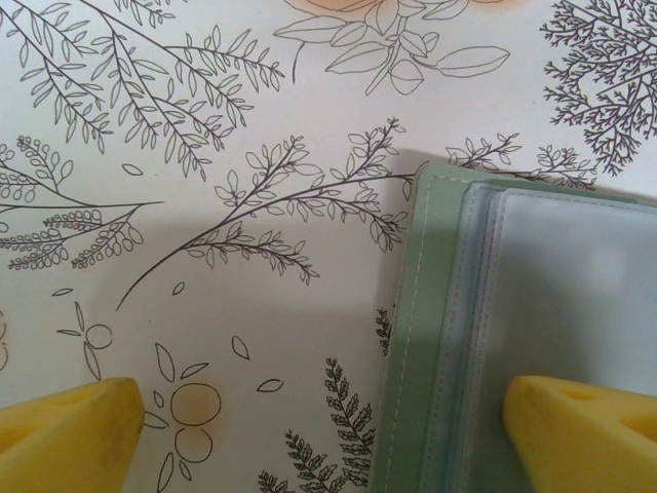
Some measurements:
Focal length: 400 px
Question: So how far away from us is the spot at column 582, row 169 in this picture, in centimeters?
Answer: The camera is separated from the spot at column 582, row 169 by 10.7 centimeters.

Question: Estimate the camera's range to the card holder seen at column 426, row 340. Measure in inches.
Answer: The range from the camera to the card holder seen at column 426, row 340 is 4.0 inches.

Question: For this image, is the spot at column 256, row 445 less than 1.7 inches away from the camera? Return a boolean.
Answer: false

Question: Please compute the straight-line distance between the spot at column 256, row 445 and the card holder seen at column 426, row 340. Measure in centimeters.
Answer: A straight line from the spot at column 256, row 445 to the card holder seen at column 426, row 340 would be 5.1 centimeters long.

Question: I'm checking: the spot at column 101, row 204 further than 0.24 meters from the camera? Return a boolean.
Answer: false

